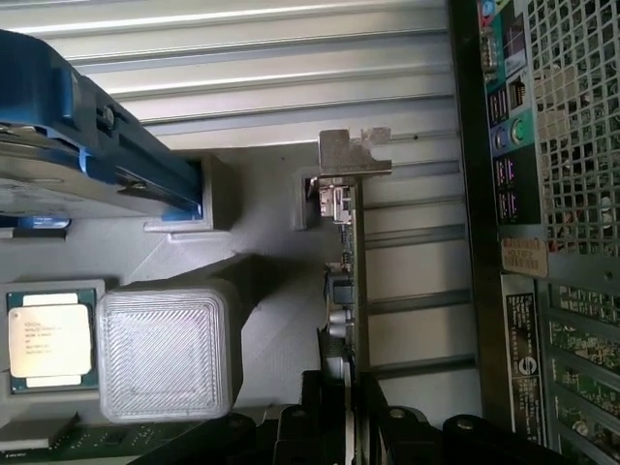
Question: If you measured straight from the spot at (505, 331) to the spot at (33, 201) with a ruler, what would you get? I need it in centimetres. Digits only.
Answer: 23.2

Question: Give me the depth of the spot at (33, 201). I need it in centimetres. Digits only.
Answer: 14.6

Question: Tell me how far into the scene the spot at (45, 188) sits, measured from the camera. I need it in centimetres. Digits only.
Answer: 12.2

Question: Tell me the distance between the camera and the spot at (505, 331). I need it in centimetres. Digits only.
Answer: 20.8

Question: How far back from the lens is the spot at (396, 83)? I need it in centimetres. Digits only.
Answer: 22.5

